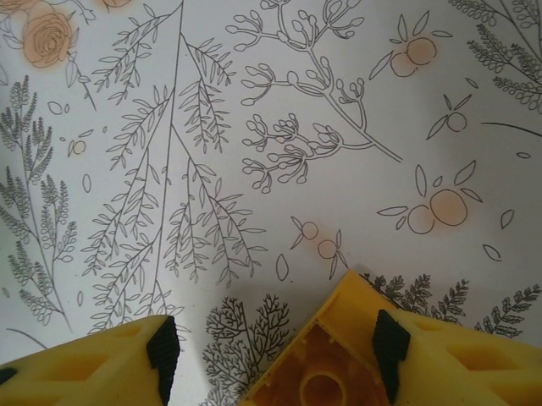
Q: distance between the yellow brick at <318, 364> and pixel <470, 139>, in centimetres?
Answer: Roughly 9.0 centimeters
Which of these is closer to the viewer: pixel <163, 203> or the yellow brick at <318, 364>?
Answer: The yellow brick at <318, 364>
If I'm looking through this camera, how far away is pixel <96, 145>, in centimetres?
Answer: Roughly 14.0 centimeters
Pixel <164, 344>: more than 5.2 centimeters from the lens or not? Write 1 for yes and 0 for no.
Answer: 1
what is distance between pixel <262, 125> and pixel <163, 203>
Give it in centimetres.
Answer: Roughly 5.0 centimeters
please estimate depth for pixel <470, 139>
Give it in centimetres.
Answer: Roughly 11.3 centimeters
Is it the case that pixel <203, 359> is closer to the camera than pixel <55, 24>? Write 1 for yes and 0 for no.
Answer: 1
